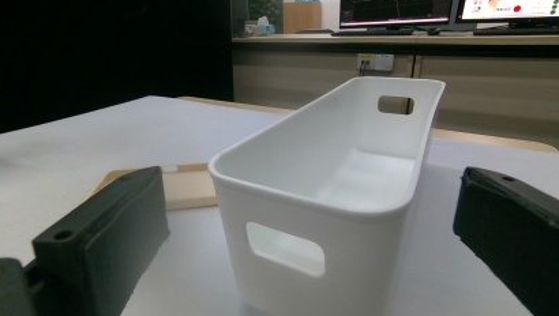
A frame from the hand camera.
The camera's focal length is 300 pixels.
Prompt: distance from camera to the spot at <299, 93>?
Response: Approx. 1.722 m

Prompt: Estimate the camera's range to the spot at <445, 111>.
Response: Approx. 1.390 m

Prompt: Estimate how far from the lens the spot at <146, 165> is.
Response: Approx. 0.374 m

